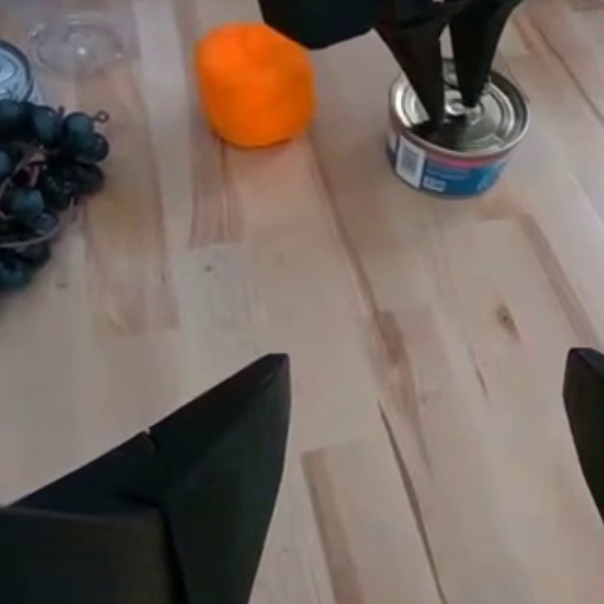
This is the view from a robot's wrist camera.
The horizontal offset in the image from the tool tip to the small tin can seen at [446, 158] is 1.0 in right.
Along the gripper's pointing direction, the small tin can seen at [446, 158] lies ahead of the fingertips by 10.2 in.
